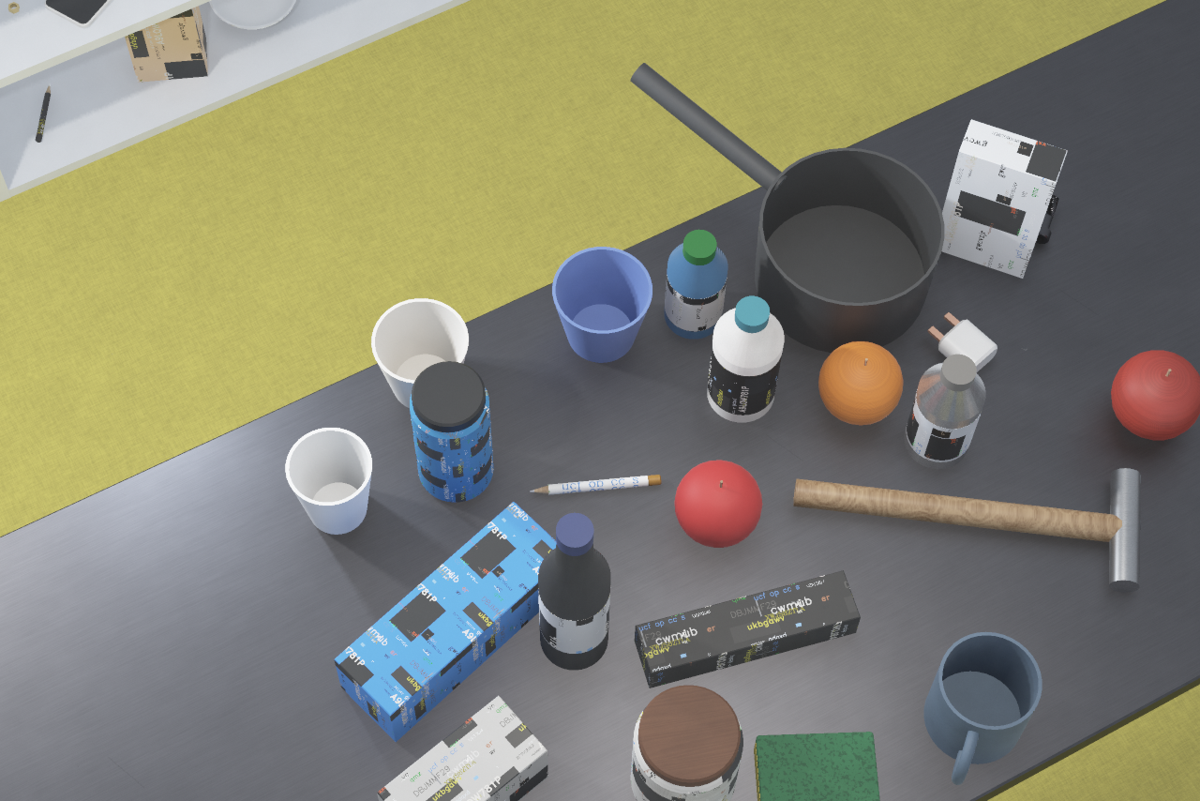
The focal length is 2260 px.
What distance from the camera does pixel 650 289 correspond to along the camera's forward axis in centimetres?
205.7

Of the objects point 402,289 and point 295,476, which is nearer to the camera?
point 295,476

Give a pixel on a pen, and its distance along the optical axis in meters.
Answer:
(599, 485), 2.045 meters

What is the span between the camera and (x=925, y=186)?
209.5cm

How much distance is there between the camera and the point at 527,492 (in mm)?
2050

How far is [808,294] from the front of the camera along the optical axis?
6.697 ft

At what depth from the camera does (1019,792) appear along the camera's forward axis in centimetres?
274.2

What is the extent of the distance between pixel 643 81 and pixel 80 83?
4.352 ft

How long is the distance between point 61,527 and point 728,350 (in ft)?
2.028

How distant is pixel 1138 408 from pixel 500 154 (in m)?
1.334

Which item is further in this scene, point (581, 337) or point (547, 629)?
point (581, 337)

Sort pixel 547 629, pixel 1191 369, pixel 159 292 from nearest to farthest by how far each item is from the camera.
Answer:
pixel 547 629
pixel 1191 369
pixel 159 292

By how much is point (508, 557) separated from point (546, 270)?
45.98 inches

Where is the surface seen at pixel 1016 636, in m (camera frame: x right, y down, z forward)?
(0.367, 0.208, 1.992)

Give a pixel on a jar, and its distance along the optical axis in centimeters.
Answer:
(452,431), 192.0 centimeters

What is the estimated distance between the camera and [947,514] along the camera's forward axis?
2022 mm

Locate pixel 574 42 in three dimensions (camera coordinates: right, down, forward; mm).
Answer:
(-37, -513, 3247)

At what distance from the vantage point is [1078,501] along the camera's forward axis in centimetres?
205.3

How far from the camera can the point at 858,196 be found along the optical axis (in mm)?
2174
